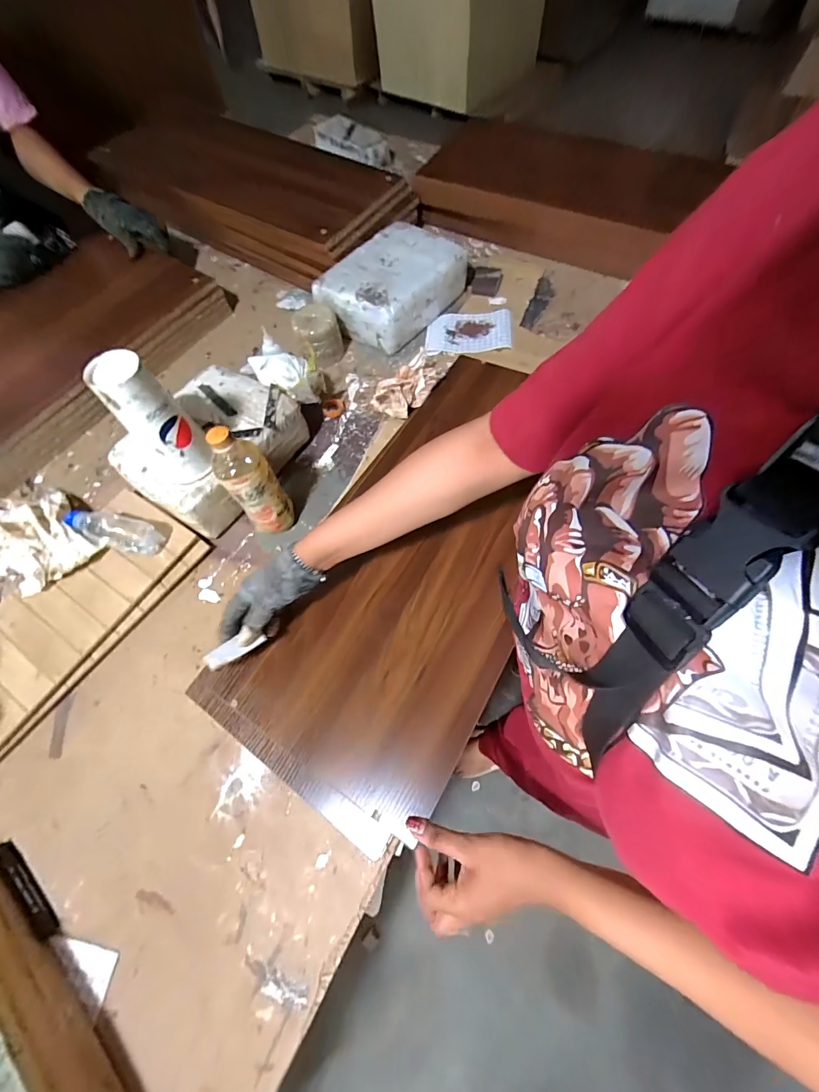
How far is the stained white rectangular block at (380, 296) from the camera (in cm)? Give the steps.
Edge pixels: (351, 337), (453, 241)
Real size ≈ 30.1 cm
Size in pixels = √((453 − 351)² + (337 − 241)²) = 140 px
Focal length ≈ 390 px
Distance from the camera = focal length × real size ÷ size in pixels = 390 × 30.1 ÷ 140 = 83.8 cm
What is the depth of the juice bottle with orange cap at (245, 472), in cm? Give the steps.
Edge pixels: (214, 425), (281, 532)
Real size ≈ 18.5 cm
Size in pixels = √((281 − 214)² + (532 − 425)²) = 126 px
Distance from the camera = focal length × real size ÷ size in pixels = 390 × 18.5 ÷ 126 = 57.3 cm
